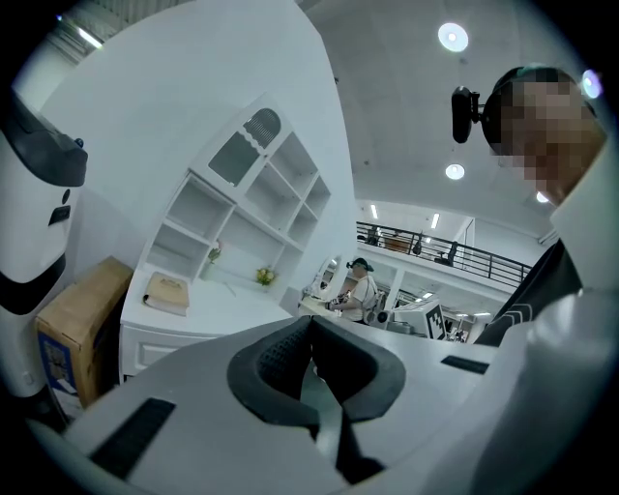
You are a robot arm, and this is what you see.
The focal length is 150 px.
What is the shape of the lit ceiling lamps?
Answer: Round, like discs.
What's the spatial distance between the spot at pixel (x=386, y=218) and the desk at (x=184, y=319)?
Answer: 6.85 meters.
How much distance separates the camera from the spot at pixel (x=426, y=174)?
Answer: 4.20 meters.
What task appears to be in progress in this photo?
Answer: The exact task is unclear, but a person wearing head-mounted equipment appears to be working beside the gripper in a furnished indoor space.
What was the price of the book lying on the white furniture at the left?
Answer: The price of the book cannot be determined from the photo.
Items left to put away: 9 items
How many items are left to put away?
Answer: There are 9 items left to put away.
